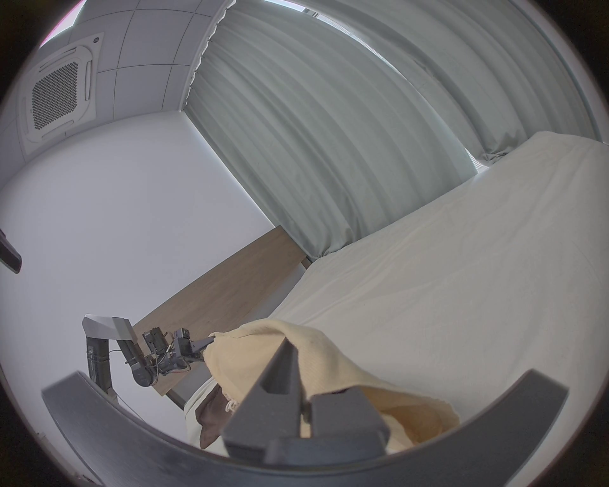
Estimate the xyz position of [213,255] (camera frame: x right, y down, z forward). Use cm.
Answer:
(-67.8, 8.6, 113.0)

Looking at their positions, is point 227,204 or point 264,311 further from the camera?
point 227,204

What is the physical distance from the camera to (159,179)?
105.7cm

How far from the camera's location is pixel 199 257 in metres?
1.06

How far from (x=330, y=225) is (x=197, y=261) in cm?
103.5

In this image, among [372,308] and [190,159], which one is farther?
[190,159]

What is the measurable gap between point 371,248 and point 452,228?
46.1 centimetres

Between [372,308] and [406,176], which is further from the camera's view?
[406,176]

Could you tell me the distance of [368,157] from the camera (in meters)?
0.90

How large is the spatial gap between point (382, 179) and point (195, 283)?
1348mm

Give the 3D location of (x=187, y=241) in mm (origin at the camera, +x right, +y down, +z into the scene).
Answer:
(-858, -19, 1050)

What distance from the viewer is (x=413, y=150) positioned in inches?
29.55

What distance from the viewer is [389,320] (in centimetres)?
37.5

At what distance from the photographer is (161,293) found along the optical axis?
2.634 ft

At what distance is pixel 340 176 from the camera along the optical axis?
3.562ft

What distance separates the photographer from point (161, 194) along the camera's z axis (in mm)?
1036

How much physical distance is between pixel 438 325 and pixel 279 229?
4.566 feet

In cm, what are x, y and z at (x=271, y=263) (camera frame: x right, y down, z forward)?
(-26.6, 15.7, 130.6)

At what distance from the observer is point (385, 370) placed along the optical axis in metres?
0.26

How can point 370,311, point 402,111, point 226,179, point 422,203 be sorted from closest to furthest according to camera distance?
point 370,311 → point 402,111 → point 422,203 → point 226,179

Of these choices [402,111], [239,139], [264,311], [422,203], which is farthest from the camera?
[239,139]

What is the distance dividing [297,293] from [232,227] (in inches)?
30.78

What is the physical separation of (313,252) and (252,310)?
0.73 metres
